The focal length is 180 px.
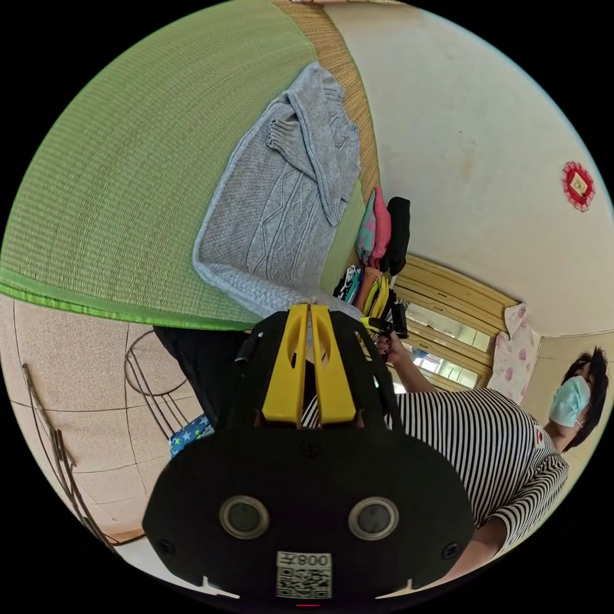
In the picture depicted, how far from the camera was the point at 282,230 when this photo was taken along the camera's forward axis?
0.384 meters

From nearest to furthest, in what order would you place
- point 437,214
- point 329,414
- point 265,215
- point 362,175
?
point 329,414 → point 265,215 → point 362,175 → point 437,214

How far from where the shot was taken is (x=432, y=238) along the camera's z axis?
118.1 cm

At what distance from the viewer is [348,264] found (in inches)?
36.39

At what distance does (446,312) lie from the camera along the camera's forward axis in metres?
1.394

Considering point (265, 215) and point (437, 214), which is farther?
point (437, 214)

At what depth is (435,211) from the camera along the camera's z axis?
88.4 cm

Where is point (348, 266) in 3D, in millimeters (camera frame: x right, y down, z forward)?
(209, -259, 940)

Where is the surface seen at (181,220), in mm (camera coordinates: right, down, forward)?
(-183, -134, 196)

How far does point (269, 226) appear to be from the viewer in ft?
1.140

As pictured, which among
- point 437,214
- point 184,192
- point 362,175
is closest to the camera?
point 184,192

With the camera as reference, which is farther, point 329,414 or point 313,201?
point 313,201

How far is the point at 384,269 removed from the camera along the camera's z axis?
97.0 centimetres

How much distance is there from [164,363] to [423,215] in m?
1.839

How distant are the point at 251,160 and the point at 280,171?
0.282 ft

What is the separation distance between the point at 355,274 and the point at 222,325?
785 mm

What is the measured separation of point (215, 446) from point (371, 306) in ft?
2.976

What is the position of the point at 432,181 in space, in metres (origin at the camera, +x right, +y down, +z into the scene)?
(0.665, -0.722, 0.674)

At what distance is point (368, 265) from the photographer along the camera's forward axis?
1.082m

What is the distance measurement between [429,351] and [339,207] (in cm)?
152.3

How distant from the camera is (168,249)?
0.196 meters

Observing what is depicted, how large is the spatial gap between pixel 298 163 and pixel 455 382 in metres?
2.022
